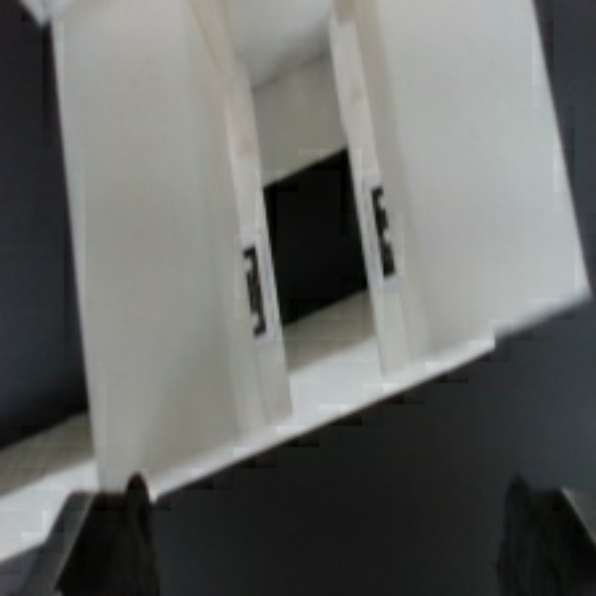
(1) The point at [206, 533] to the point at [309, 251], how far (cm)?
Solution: 11.7 centimetres.
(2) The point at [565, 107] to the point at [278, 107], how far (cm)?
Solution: 14.2 centimetres.
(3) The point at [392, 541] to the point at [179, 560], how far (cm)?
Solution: 13.0 centimetres.
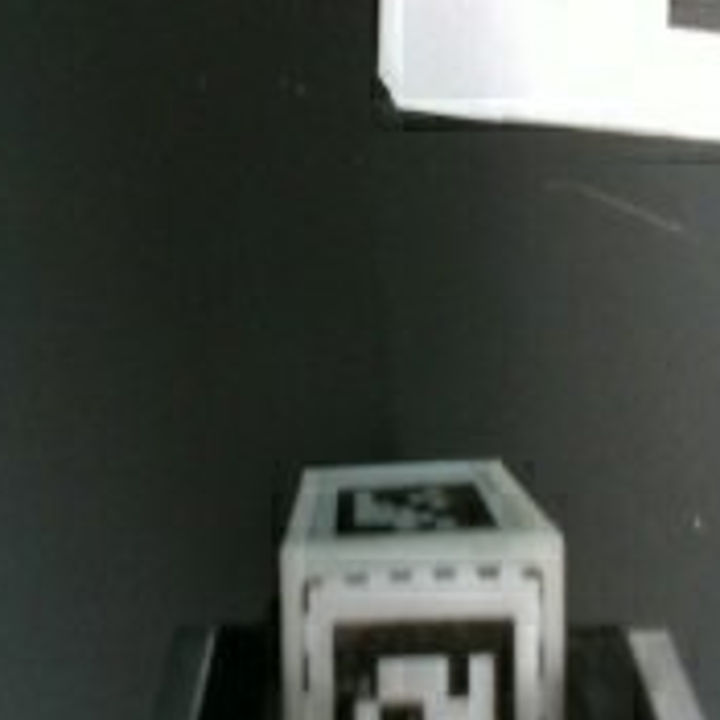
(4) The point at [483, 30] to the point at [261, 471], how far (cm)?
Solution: 6.0 centimetres.
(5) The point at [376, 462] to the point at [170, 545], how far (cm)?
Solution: 3.7 centimetres.
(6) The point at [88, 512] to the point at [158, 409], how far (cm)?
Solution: 1.6 centimetres.
